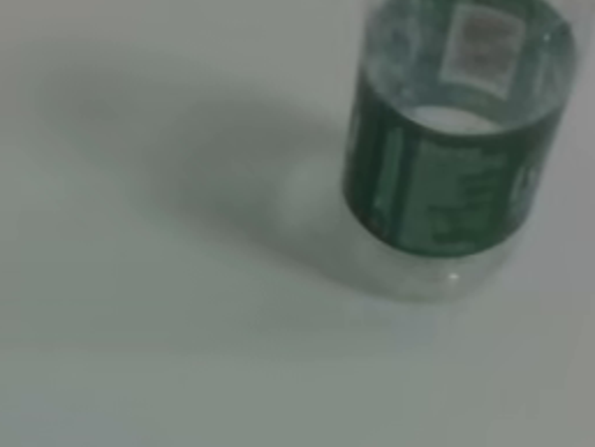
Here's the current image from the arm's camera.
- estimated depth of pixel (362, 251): 41.9 centimetres
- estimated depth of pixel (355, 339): 40.9 centimetres
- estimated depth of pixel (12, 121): 45.9 centimetres
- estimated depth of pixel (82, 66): 48.0 centimetres
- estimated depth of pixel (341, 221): 43.8 centimetres
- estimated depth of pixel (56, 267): 41.7 centimetres
